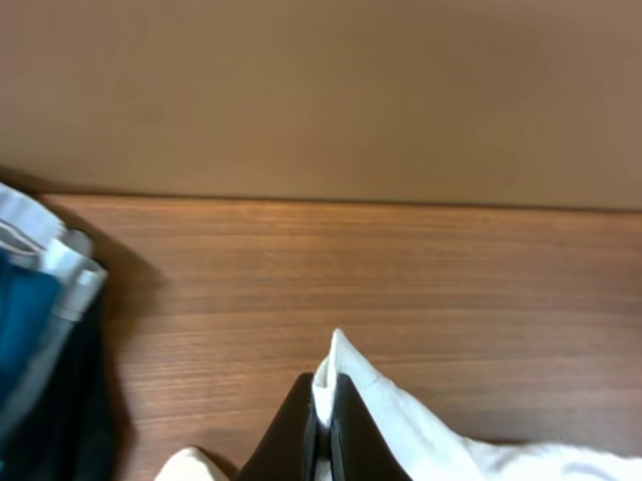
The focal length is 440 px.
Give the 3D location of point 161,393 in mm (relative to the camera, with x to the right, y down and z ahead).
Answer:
(-115, 111, 314)

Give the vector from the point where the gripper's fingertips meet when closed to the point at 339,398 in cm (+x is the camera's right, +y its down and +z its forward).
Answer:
(0.3, -0.5, -1.6)

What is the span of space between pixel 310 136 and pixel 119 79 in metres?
0.12

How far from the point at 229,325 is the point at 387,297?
130 millimetres

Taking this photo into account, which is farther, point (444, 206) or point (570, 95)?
point (444, 206)

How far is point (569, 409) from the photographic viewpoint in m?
0.35

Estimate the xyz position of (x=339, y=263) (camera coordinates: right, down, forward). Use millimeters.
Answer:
(15, 20, 369)

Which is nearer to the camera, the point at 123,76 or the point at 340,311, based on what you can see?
the point at 123,76

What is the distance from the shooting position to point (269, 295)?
1.152 ft

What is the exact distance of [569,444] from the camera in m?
0.34

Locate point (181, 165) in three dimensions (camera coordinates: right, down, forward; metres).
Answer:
(-0.103, -0.056, 0.322)

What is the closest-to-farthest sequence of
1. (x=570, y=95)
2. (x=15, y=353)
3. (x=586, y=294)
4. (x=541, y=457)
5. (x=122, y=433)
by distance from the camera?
1. (x=15, y=353)
2. (x=570, y=95)
3. (x=122, y=433)
4. (x=541, y=457)
5. (x=586, y=294)

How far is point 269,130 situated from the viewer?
28.3cm

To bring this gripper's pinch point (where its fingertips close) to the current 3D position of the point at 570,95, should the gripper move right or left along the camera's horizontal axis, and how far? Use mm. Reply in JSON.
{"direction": "right", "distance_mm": 151}

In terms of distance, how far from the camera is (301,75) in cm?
23.7

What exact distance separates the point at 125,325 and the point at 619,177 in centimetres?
42.1

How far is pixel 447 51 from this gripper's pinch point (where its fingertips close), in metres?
0.20

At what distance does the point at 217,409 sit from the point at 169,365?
1.90 inches

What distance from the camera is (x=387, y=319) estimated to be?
0.36 meters

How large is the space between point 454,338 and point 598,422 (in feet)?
0.44

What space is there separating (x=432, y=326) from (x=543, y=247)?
0.457ft

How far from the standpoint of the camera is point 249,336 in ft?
1.11

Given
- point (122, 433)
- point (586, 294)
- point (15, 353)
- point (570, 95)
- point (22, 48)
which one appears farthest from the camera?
point (586, 294)

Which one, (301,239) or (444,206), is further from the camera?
(444,206)

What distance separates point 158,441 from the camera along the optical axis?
30.2 cm

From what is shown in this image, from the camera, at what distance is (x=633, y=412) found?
0.35 metres

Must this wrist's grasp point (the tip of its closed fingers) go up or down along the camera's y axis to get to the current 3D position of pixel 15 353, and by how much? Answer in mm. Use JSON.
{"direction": "down", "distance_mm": 28}
